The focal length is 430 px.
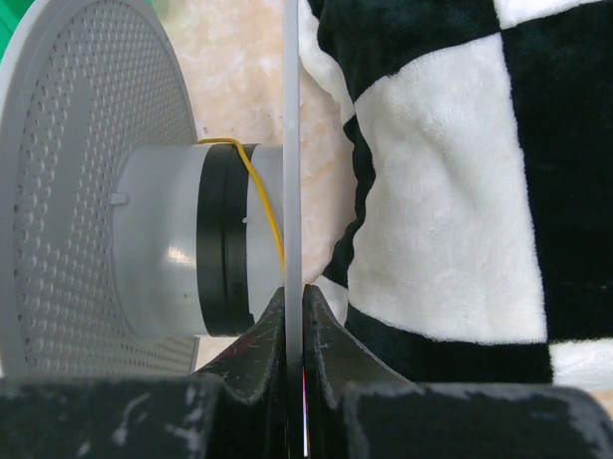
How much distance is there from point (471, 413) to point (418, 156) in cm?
21.4

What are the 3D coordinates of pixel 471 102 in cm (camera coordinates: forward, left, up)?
(20.6, -8.0, 6.1)

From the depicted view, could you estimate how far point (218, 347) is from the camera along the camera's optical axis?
386mm

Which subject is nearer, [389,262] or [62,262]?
[62,262]

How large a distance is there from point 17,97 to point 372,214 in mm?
216

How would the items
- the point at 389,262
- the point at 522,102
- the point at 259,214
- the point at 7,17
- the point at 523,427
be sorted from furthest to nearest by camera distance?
the point at 7,17 > the point at 389,262 > the point at 522,102 > the point at 259,214 > the point at 523,427

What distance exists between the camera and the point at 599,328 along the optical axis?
0.652 ft

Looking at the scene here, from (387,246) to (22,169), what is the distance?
0.624 feet

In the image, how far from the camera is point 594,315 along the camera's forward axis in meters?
0.20

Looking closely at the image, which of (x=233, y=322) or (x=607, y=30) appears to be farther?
(x=607, y=30)

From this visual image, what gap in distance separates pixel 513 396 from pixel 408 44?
0.723ft

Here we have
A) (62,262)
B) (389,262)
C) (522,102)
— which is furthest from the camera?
(389,262)

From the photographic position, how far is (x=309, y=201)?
38.8 cm

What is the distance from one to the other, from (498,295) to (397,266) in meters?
0.06

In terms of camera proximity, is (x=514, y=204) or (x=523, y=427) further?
(x=514, y=204)

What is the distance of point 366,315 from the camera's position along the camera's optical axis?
0.888ft

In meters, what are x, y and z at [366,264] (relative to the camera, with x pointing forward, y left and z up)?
(0.281, -0.039, -0.023)

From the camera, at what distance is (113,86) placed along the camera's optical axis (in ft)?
0.46

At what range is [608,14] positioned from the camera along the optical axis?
7.24 inches

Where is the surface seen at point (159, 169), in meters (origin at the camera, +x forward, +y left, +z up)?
(0.151, 0.051, 0.021)

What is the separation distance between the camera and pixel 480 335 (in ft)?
0.72

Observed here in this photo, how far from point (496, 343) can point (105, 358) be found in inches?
7.11

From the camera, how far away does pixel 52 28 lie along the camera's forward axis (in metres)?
0.11
